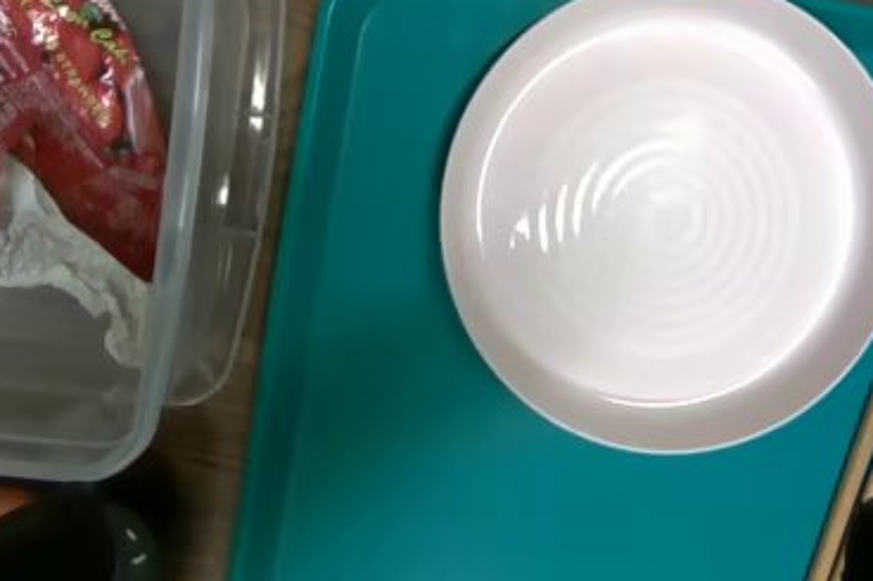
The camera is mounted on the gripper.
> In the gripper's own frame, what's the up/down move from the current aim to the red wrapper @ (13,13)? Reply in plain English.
Looks like 3.0 cm up.
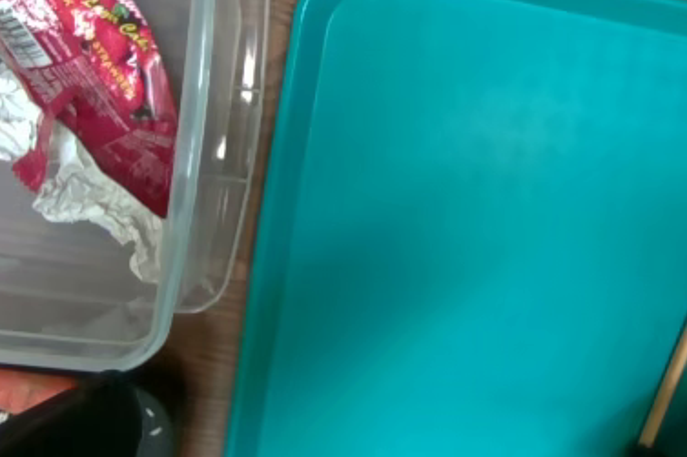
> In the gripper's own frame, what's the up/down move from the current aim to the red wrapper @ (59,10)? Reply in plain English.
Looks like 3.0 cm up.
